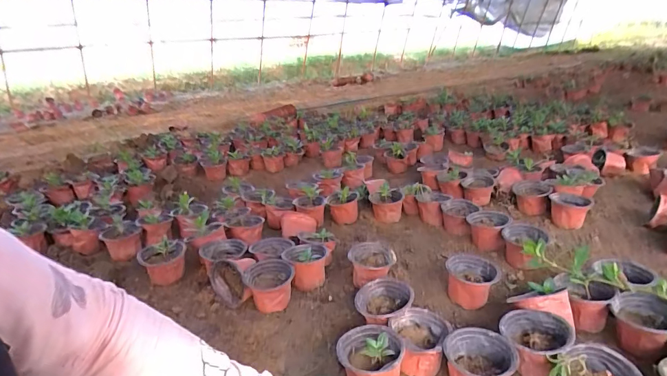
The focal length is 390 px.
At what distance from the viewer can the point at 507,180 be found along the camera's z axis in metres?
1.22

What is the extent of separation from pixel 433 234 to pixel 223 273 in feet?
1.76

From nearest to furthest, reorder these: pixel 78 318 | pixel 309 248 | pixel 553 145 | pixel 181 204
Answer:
pixel 78 318 < pixel 309 248 < pixel 181 204 < pixel 553 145

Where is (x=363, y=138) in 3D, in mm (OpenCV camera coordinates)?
(144, -236, 1883)

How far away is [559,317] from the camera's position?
619mm

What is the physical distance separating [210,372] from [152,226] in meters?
0.77

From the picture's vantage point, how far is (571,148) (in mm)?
1501

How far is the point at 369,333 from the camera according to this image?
624 mm

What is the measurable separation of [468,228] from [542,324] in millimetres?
391

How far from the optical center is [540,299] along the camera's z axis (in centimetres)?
64.1

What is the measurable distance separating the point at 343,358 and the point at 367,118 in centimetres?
181.6

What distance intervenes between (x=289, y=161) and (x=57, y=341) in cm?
148.5

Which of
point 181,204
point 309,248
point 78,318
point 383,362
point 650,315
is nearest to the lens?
point 78,318

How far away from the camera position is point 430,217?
42.37 inches

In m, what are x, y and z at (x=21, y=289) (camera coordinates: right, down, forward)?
(-0.194, 0.063, 0.244)

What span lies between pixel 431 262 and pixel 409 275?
70 mm

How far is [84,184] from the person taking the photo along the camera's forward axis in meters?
1.45

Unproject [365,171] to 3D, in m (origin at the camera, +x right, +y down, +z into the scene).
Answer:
(0.116, -0.061, 1.426)

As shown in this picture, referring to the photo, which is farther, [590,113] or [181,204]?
[590,113]

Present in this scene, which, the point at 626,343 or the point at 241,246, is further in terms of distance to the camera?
the point at 241,246

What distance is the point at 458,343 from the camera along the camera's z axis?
2.004 ft

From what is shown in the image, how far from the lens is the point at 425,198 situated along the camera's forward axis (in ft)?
3.71

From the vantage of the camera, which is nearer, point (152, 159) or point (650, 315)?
point (650, 315)
